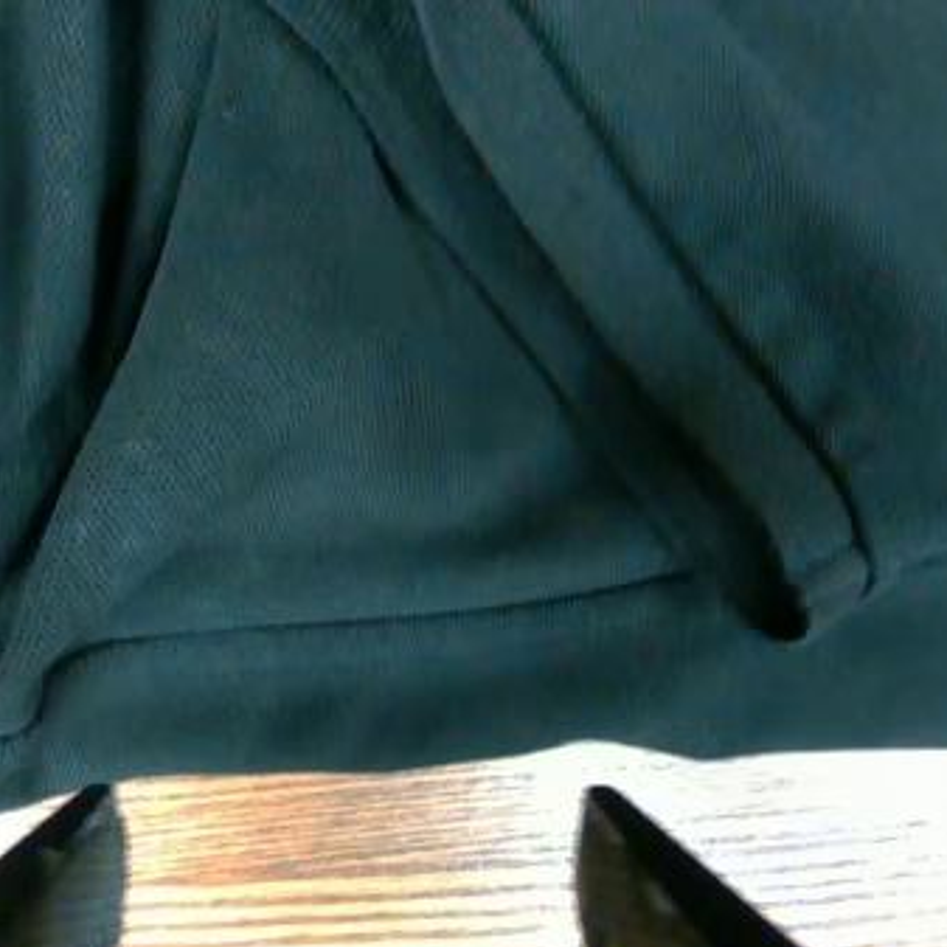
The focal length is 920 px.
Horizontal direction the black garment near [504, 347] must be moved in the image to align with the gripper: left.
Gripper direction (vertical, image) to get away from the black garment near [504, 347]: down.
